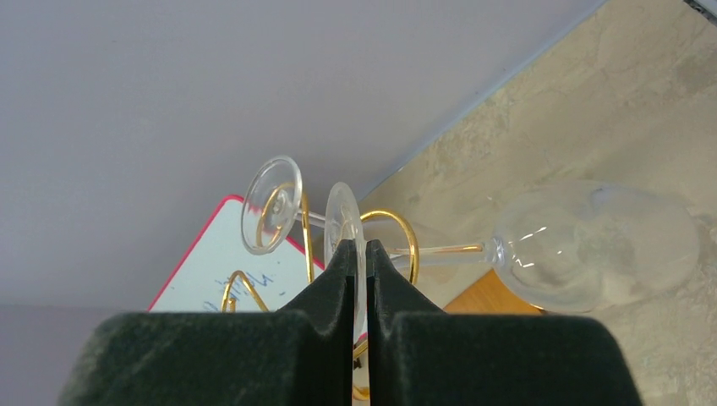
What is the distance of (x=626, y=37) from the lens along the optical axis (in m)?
0.426

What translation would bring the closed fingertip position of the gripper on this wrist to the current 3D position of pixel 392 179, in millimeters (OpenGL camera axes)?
(51, 68, -509)

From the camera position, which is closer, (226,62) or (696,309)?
(696,309)

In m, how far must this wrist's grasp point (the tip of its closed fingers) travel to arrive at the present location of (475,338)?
0.118

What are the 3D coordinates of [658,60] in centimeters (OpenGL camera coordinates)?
(32.1, 16.3, -39.8)

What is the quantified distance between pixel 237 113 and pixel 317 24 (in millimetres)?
159

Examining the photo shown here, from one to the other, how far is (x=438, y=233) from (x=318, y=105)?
25.7 cm

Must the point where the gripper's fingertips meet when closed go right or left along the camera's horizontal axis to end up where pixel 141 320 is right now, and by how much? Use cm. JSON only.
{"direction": "left", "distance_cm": 1.9}

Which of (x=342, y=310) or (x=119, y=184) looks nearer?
(x=342, y=310)

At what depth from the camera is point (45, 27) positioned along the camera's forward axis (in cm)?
35.1

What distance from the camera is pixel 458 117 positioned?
57.9cm

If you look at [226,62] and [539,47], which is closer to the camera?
[226,62]

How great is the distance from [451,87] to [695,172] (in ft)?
0.987

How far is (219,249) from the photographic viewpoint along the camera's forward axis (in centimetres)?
56.9

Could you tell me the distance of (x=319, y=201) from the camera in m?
0.695

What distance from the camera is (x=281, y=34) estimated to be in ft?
1.325

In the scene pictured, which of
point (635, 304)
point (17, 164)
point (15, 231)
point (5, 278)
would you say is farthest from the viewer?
point (5, 278)

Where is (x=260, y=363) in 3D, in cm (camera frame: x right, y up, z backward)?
(-0.9, -1.3, -3.1)

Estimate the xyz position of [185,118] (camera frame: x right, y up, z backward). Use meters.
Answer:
(-0.231, 0.116, -0.469)

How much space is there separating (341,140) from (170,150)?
0.242 metres

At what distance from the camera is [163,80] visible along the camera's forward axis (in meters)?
0.418

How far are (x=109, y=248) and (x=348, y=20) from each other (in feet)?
1.944

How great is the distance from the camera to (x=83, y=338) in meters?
0.822

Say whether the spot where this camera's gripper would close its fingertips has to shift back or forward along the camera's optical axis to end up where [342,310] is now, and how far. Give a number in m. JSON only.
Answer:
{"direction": "back", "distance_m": 0.070}

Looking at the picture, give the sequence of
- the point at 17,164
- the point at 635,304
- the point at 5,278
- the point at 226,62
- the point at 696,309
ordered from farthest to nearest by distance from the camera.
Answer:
the point at 5,278 → the point at 17,164 → the point at 226,62 → the point at 635,304 → the point at 696,309

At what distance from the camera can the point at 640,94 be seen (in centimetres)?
40.3

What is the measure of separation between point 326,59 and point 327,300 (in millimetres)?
414
